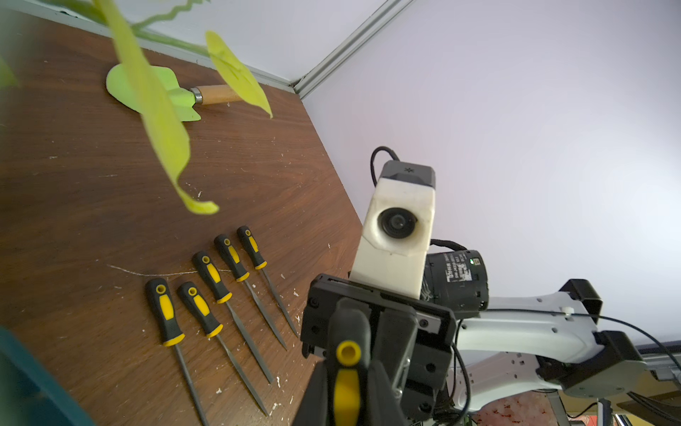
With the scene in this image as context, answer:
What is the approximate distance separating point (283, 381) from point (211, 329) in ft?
0.403

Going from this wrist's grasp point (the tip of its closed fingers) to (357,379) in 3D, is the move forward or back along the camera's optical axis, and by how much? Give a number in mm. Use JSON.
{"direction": "back", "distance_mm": 20}

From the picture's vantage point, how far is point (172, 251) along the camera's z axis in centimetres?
26.4

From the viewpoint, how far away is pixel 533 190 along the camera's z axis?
1.901 feet

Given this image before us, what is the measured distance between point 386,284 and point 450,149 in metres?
0.579

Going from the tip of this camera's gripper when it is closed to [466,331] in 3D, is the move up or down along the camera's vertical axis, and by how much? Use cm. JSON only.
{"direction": "down", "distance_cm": 5.3}

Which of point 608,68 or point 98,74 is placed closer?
point 98,74

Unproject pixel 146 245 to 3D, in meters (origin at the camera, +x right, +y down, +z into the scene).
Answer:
(-0.200, 0.015, 0.246)

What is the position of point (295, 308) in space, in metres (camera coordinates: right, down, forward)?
(-0.072, 0.118, 0.383)

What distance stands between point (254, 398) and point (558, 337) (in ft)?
1.120

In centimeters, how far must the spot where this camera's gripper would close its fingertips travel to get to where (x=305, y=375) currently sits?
30.2

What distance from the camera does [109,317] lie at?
0.205 meters

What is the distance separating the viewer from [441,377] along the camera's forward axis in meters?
0.158

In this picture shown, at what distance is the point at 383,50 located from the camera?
24.67 inches

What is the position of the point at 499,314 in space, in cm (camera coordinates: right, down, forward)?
(17.8, 8.9, 26.9)

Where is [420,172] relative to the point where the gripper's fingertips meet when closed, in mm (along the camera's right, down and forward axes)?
(45, -81, 40)

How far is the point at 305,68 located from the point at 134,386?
0.712m

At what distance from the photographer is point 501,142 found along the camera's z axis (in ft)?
1.910

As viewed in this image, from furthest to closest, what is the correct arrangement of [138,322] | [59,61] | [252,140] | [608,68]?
[608,68]
[252,140]
[59,61]
[138,322]

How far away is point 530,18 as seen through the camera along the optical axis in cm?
51.5

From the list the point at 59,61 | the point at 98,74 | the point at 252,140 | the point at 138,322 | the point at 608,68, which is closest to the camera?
the point at 138,322

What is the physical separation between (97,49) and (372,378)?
1.397 ft

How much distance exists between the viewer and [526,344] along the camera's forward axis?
0.851ft

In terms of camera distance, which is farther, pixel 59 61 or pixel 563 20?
pixel 563 20

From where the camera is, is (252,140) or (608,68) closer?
(252,140)

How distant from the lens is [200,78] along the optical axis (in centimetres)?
38.7

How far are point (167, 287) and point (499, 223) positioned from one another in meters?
0.701
